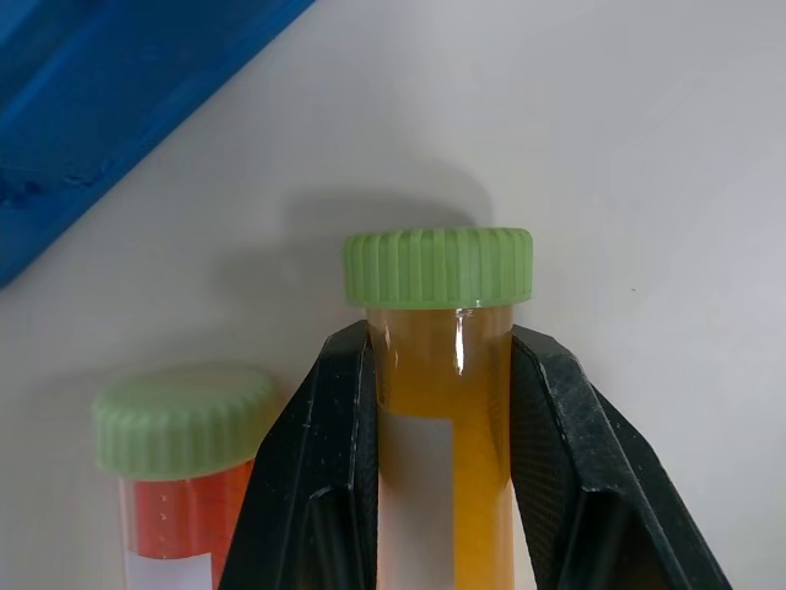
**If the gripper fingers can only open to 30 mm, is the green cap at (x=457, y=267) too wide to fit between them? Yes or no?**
no

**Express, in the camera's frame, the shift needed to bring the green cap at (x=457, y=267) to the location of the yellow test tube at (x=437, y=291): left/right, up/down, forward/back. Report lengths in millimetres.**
left: 3, down: 4, forward: 1

